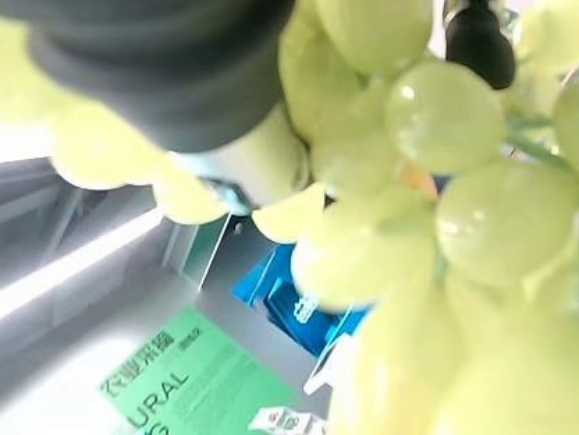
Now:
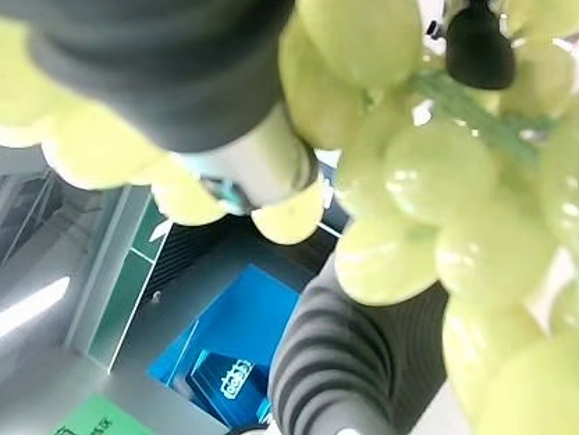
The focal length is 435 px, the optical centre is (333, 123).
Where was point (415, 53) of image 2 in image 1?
moved
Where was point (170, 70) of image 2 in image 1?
on the gripper
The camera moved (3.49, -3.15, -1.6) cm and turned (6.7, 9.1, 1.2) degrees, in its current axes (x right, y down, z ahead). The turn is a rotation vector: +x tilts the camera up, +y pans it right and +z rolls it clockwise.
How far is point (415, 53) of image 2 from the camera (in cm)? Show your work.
Same point in image 1: it moved, so can't triangulate
Depth ≈ 8.8 cm
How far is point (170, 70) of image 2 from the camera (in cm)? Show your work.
Same point in image 1: it moves with the camera, so can't triangulate
Depth ≈ 5.5 cm
